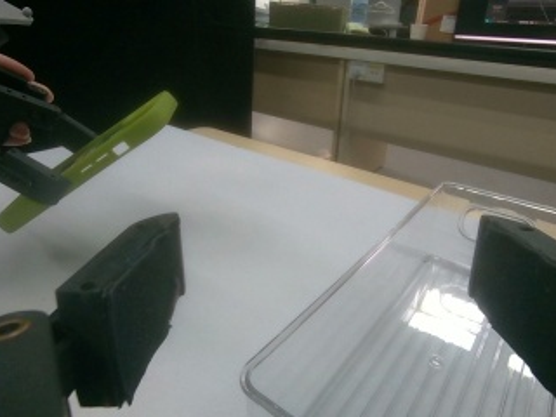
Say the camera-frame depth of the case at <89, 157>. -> 26.2 centimeters.
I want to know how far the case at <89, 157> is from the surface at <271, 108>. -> 191.1 centimeters.
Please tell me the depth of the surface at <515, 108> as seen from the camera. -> 139.9 centimeters.
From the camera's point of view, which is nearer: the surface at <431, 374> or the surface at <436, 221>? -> The surface at <431, 374>.
